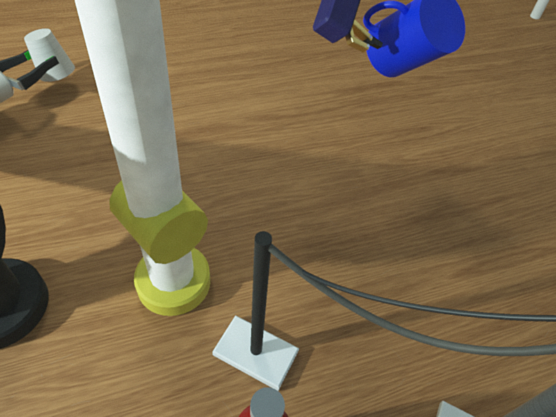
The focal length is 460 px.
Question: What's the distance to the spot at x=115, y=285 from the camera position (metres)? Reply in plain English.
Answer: The depth is 0.719 m.

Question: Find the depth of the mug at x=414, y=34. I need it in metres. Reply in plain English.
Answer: Approximately 0.645 m.

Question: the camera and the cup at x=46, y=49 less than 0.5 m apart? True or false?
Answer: false

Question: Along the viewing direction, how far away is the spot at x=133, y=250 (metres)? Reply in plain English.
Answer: It's roughly 0.761 m from the lens.

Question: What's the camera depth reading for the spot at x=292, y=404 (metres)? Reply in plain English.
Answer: It's 0.623 m away.

